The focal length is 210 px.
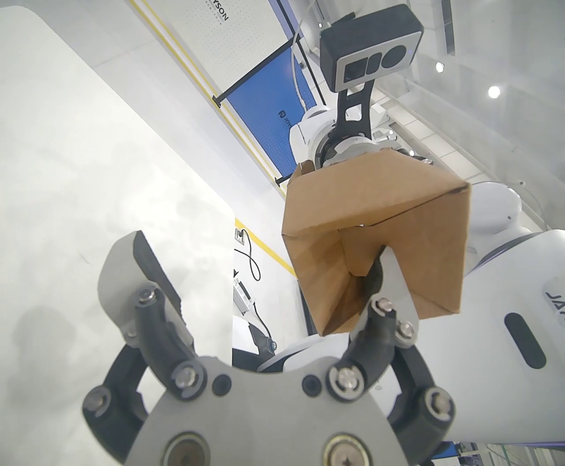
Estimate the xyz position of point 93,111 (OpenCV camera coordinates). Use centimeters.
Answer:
(-30.6, -21.6, 34.3)

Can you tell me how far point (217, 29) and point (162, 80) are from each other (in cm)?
92.7

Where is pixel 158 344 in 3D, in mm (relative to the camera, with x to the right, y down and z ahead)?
(-32, 32, 60)

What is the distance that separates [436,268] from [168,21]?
3161 mm

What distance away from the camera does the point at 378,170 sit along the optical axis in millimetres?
116

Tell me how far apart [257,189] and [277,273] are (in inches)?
43.05

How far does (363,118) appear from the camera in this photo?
223mm

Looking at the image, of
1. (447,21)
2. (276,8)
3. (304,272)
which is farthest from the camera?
(447,21)

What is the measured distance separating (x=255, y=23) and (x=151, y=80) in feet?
4.252

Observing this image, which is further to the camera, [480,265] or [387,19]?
[480,265]

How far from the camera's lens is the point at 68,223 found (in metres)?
0.254

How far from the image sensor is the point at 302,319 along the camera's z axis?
224.3 centimetres

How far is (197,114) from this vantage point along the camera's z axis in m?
2.080

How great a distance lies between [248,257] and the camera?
1.811 metres

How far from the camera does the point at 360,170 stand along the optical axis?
12.4 cm

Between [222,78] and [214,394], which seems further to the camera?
[222,78]

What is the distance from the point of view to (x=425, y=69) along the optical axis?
3.974m

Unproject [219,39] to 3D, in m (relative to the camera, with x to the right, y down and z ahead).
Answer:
(-0.541, -2.108, 2.136)

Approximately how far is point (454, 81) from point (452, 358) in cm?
545.8

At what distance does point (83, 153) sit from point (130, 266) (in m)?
0.349

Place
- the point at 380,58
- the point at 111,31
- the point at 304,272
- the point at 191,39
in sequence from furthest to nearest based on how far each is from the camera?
1. the point at 191,39
2. the point at 111,31
3. the point at 380,58
4. the point at 304,272

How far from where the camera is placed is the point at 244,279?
1636mm

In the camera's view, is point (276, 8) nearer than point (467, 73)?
Yes
